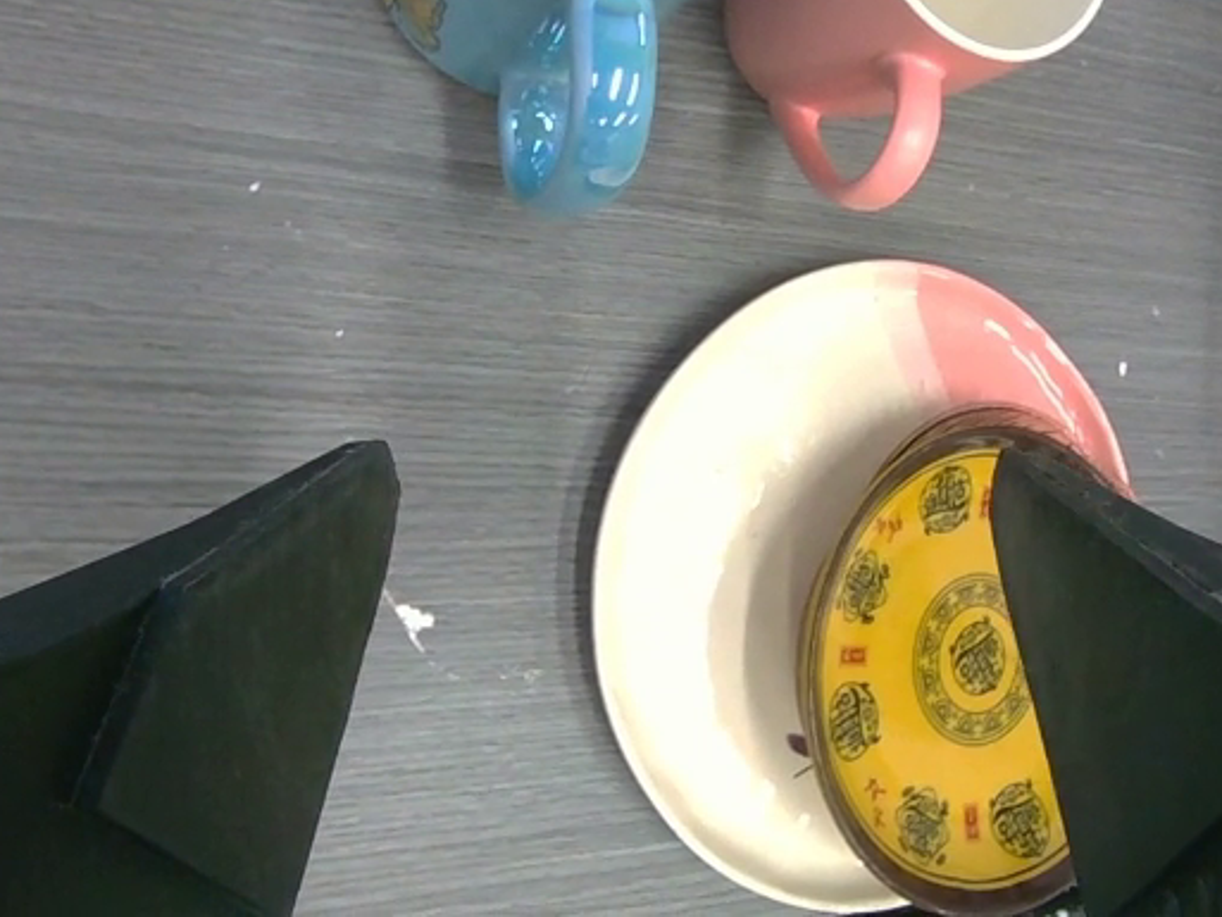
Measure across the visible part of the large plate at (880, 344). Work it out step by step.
Real size ≈ 20.1 cm
Edge pixels: (677, 834), (974, 282)
Size in the image = √((974 - 677)² + (834 - 282)²) = 627 px
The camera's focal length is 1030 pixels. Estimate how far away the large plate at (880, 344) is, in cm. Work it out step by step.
Depth = focal length × real size / size in the image = 1030 × 20.1 / 627 = 33.0 cm
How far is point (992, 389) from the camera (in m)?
0.361
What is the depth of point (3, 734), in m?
0.067
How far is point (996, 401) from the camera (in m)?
0.362
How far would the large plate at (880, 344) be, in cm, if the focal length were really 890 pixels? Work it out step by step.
Depth = focal length × real size / size in the image = 890 × 20.1 / 627 = 28.5 cm
